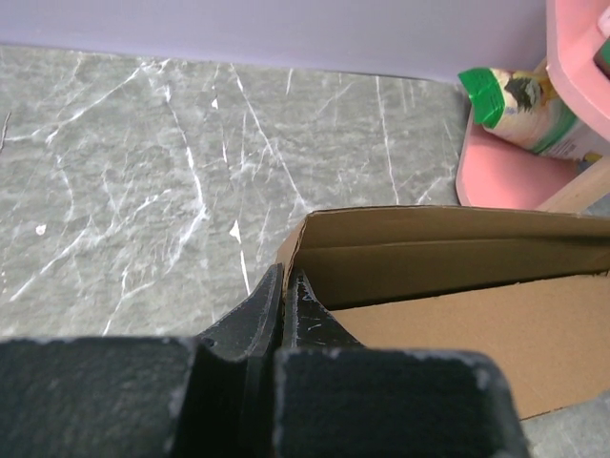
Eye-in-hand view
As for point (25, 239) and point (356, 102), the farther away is point (356, 102).
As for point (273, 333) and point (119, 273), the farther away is point (119, 273).
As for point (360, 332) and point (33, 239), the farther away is point (33, 239).
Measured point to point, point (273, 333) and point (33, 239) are 343 mm apart.
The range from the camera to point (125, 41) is 496 mm.
